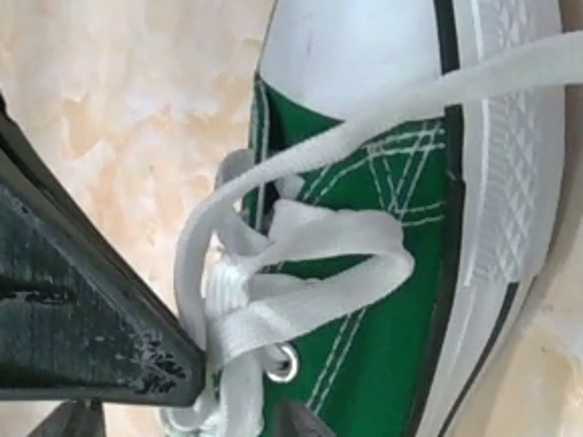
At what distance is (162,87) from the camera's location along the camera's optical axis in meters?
0.345

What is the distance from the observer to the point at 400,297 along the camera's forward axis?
19.7cm

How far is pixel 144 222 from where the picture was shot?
36.5 centimetres

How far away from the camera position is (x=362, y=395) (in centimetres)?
20.3

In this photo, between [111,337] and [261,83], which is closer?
[111,337]

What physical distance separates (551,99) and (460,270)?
0.132ft

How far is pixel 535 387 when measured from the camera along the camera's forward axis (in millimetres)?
215

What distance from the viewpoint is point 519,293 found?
0.678 ft

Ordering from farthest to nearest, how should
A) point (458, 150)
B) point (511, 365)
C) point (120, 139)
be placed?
point (120, 139)
point (511, 365)
point (458, 150)

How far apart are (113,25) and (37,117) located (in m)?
0.095

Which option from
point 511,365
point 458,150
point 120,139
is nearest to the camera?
point 458,150

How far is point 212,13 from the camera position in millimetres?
315

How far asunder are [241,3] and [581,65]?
0.471 ft

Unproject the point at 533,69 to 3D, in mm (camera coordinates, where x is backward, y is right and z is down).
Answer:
(-184, 48, -30)

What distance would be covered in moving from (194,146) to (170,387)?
15.1cm

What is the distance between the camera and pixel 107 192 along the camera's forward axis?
388mm

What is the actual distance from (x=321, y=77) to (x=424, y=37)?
26 mm

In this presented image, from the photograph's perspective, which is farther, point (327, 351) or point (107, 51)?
point (107, 51)

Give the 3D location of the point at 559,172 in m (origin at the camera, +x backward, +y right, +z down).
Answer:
(-0.197, 0.058, -0.010)

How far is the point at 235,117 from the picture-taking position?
0.307 m

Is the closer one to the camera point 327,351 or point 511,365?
point 327,351

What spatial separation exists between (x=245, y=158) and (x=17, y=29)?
28.2cm

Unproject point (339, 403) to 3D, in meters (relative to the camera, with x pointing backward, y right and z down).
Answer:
(-0.202, 0.011, 0.043)
